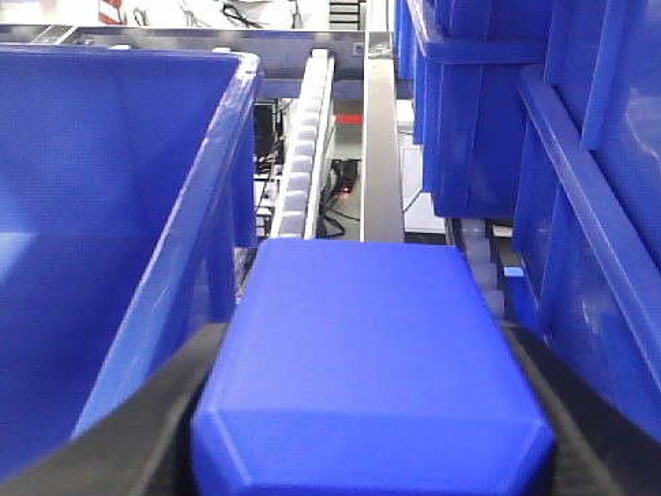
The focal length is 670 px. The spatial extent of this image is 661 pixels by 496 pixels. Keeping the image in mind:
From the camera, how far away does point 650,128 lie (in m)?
0.31

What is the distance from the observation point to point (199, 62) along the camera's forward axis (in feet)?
1.68

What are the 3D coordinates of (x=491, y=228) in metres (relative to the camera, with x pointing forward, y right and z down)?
(0.623, 0.150, -0.018)

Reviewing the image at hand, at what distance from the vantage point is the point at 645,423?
12.67 inches

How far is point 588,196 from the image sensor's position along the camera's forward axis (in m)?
0.36

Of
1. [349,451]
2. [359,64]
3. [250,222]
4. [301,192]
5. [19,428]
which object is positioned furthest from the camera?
[359,64]

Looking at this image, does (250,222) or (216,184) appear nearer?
(216,184)

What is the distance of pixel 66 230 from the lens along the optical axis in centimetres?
60.7

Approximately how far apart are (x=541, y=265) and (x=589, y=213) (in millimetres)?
170

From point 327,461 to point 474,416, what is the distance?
0.063 ft

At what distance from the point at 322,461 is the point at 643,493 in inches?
1.29

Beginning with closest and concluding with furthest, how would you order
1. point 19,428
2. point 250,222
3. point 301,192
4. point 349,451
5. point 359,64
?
1. point 349,451
2. point 19,428
3. point 250,222
4. point 301,192
5. point 359,64

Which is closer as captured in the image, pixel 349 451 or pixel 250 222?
pixel 349 451

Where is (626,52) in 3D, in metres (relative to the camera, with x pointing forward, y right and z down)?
(0.337, 0.152, -0.101)

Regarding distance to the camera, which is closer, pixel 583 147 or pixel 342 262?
pixel 342 262

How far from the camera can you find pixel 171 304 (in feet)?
0.95

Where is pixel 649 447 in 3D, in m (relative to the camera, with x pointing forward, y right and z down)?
(0.078, 0.037, 0.023)

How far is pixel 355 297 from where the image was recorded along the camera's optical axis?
0.10 m

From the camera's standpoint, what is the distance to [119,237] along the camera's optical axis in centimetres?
60.5

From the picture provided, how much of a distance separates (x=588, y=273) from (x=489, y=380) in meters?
0.34

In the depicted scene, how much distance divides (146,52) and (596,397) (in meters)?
0.49

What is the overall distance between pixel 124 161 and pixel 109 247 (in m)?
0.08

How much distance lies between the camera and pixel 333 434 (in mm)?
78
